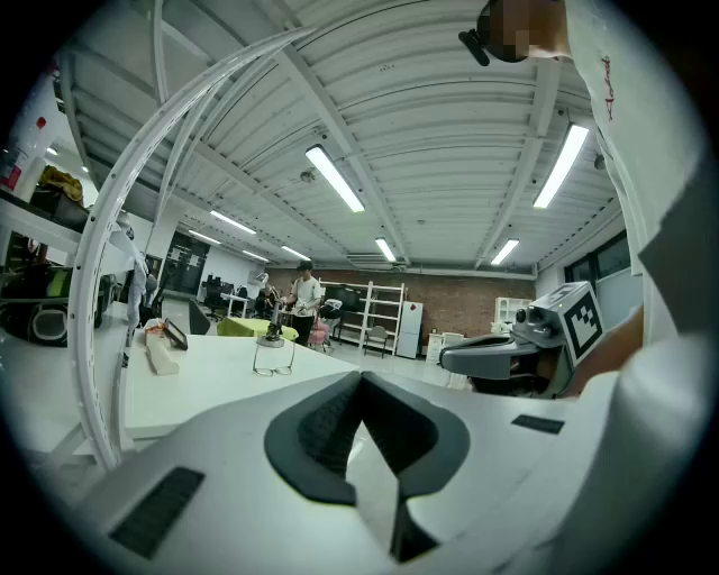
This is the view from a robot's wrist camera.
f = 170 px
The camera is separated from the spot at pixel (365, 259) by 5.22 meters.
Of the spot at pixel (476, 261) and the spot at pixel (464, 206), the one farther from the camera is the spot at pixel (476, 261).
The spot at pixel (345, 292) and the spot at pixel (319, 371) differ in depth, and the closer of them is the spot at pixel (319, 371).
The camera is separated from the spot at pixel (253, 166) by 2.10 meters.
